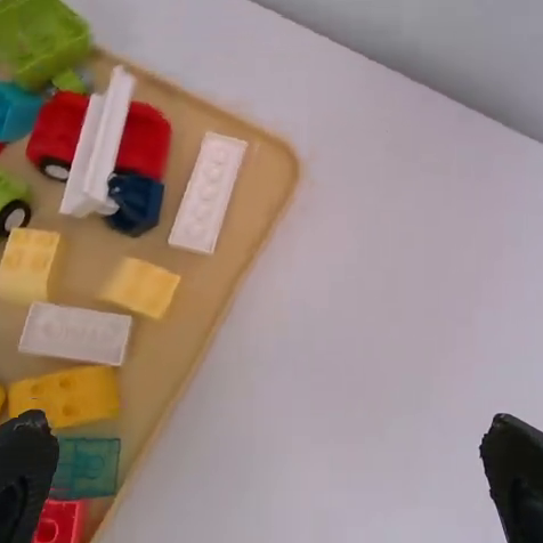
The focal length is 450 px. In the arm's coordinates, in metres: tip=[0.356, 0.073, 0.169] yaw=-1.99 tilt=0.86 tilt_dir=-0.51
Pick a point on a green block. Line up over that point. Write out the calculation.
Green block: at (35, 37)
Spot straight below the gripper: (235, 454)
Error right in the picture ≈ -0.157 m
Error up in the picture ≈ 0.291 m
Picture right, in the arm's axes = (cos(yaw), sin(yaw)) = (cos(-1.99), sin(-1.99)) = (-0.407, -0.913)
Picture up, in the arm's axes = (-sin(yaw), cos(yaw)) = (0.913, -0.407)
Move = error right × picture right + error up × picture up = -0.157 × (-0.407, -0.913) + 0.291 × (0.913, -0.407) = (0.330, 0.025) m
New position = tip + move = (0.356, 0.073) + (0.330, 0.025) = (0.686, 0.098) m
Length of the move = √(0.330² + 0.025²) = 0.331 m
Lined up already (within 0.02 m)? 0.331 ≥ 0.02, so no
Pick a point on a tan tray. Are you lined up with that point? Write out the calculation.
Tan tray: at (168, 348)
Spot straight below the gripper: (235, 454)
Error right in the picture ≈ -0.046 m
Error up in the picture ≈ 0.066 m
Picture right, in the arm's axes = (cos(yaw), sin(yaw)) = (cos(-1.99), sin(-1.99)) = (-0.407, -0.913)
Picture up, in the arm's axes = (-sin(yaw), cos(yaw)) = (0.913, -0.407)
Move = error right × picture right + error up × picture up = -0.046 × (-0.407, -0.913) + 0.066 × (0.913, -0.407) = (0.079, 0.015) m
New position = tip + move = (0.356, 0.073) + (0.079, 0.015) = (0.435, 0.088) m
Length of the move = √(0.079² + 0.015²) = 0.080 m
Lined up (within 0.02 m)? 0.080 ≥ 0.02, so no
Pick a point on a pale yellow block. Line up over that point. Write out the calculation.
Pale yellow block: at (143, 288)
Spot straight below the gripper: (235, 454)
Error right in the picture ≈ -0.062 m
Error up in the picture ≈ 0.099 m
Picture right, in the arm's axes = (cos(yaw), sin(yaw)) = (cos(-1.99), sin(-1.99)) = (-0.407, -0.913)
Picture up, in the arm's axes = (-sin(yaw), cos(yaw)) = (0.913, -0.407)
Move = error right × picture right + error up × picture up = -0.062 × (-0.407, -0.913) + 0.099 × (0.913, -0.407) = (0.116, 0.016) m
New position = tip + move = (0.356, 0.073) + (0.116, 0.016) = (0.472, 0.089) m
Length of the move = √(0.116² + 0.016²) = 0.117 m
Lined up already (within 0.02 m)? 0.117 ≥ 0.02, so no
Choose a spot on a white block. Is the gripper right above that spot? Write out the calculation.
White block: at (199, 223)
Spot straight below the gripper: (235, 454)
Error right in the picture ≈ -0.029 m
Error up in the picture ≈ 0.153 m
Picture right, in the arm's axes = (cos(yaw), sin(yaw)) = (cos(-1.99), sin(-1.99)) = (-0.407, -0.913)
Picture up, in the arm's axes = (-sin(yaw), cos(yaw)) = (0.913, -0.407)
Move = error right × picture right + error up × picture up = -0.029 × (-0.407, -0.913) + 0.153 × (0.913, -0.407) = (0.151, -0.036) m
New position = tip + move = (0.356, 0.073) + (0.151, -0.036) = (0.507, 0.037) m
Length of the move = √(0.151² + (-0.036)²) = 0.155 m
Lined up (within 0.02 m)? 0.155 ≥ 0.02, so no
